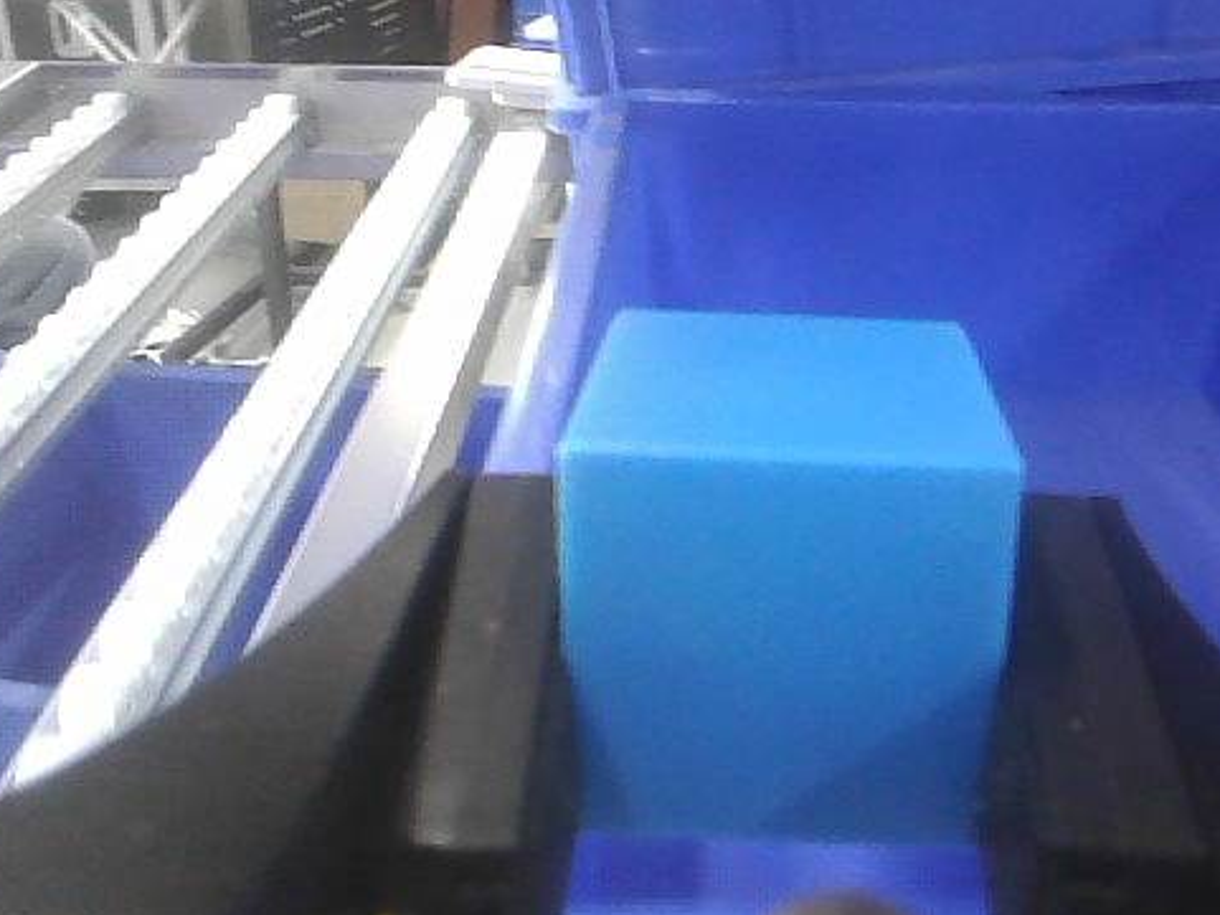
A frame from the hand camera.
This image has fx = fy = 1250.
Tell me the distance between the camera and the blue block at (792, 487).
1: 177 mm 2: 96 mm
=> 2: 96 mm
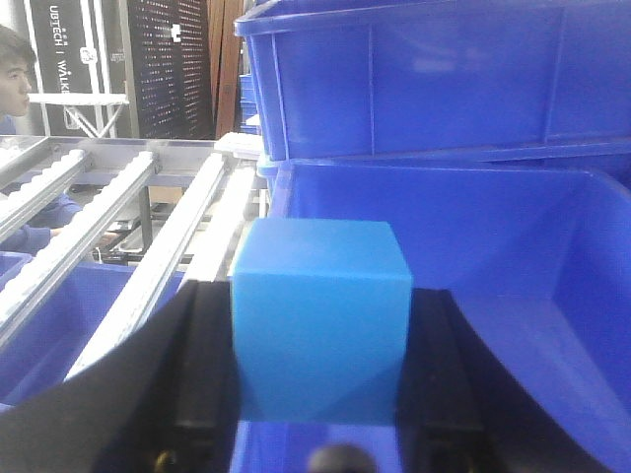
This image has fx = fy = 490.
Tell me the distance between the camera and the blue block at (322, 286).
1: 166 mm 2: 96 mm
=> 2: 96 mm
